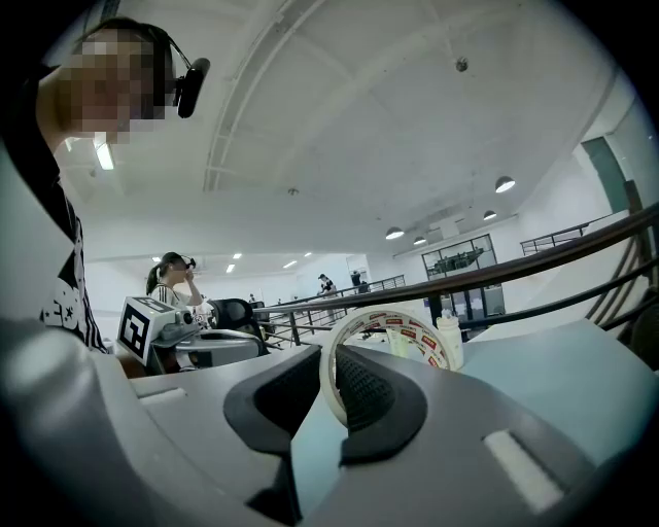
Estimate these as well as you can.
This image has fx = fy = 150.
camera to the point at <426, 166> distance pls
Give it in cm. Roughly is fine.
315 centimeters.

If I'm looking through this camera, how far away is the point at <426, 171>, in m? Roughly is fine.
3.32 meters.

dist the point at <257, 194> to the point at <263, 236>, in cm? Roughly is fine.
95 centimeters.

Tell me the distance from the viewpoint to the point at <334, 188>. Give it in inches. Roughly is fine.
141 inches.

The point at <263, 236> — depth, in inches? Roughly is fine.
135 inches.

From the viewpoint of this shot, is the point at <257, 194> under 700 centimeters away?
Yes.

